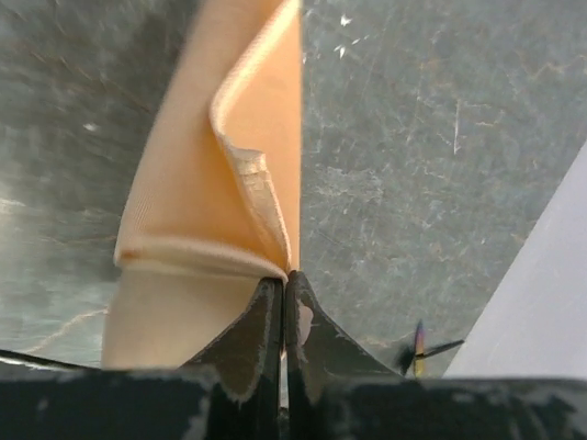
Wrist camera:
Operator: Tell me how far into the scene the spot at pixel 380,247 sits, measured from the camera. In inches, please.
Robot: It's about 21.9 inches away.
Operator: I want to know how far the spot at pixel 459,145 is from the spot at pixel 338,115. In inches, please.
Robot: Just about 8.6 inches.
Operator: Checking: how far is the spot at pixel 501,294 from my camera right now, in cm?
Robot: 85.0 centimetres or so.
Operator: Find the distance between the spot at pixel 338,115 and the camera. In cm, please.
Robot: Roughly 43.7 centimetres.
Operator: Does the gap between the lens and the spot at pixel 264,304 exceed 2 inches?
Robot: yes
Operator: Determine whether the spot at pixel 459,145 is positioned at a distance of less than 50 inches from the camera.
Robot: yes
